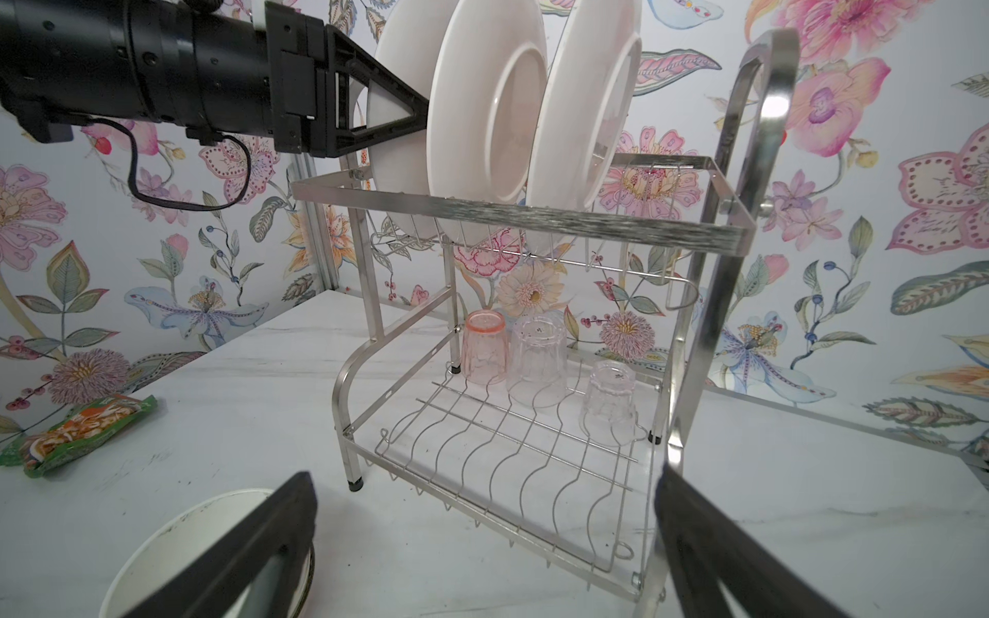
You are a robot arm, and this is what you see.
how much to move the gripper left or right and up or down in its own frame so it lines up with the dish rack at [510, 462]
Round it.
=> Go 4 cm right and 29 cm down.
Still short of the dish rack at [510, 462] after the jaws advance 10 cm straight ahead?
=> Yes
